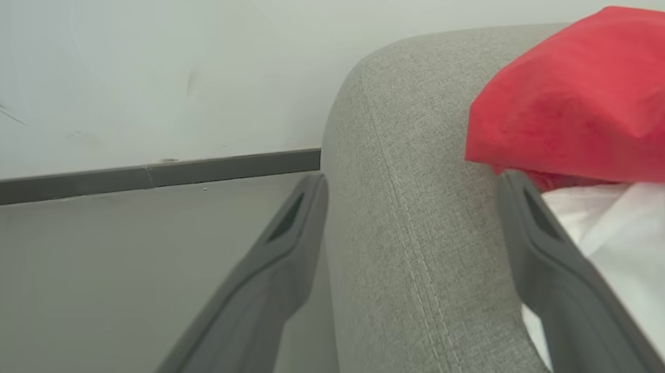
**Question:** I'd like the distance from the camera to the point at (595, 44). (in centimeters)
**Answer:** 19.1 cm

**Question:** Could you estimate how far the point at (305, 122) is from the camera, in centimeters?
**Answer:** 76.6 cm

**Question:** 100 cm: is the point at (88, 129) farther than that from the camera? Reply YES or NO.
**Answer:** NO

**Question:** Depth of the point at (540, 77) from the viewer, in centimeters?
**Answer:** 17.8 cm

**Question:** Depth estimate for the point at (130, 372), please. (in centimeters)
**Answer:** 55.2 cm

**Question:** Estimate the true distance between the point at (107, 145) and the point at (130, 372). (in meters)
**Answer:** 0.383 m

